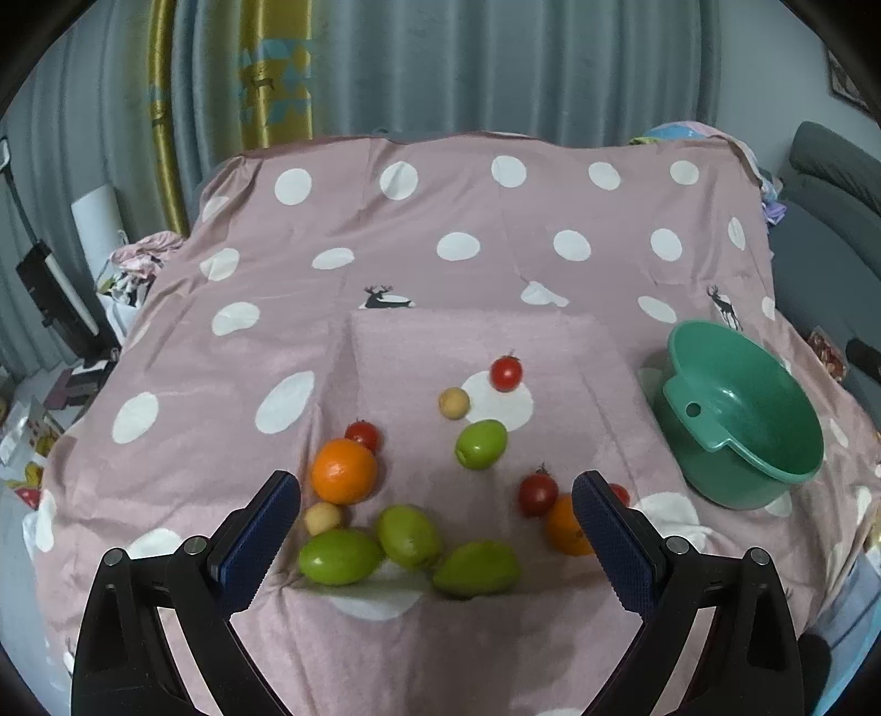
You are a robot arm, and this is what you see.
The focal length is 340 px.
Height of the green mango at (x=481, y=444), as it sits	0.03 meters
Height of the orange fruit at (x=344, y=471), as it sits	0.04 meters
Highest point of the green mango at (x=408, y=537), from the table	0.03 meters
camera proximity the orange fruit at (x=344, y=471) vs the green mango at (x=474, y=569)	the green mango
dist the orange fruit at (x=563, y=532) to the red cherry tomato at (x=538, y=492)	0.04 meters
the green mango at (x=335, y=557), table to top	0.04 meters
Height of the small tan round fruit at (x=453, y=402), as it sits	0.02 meters
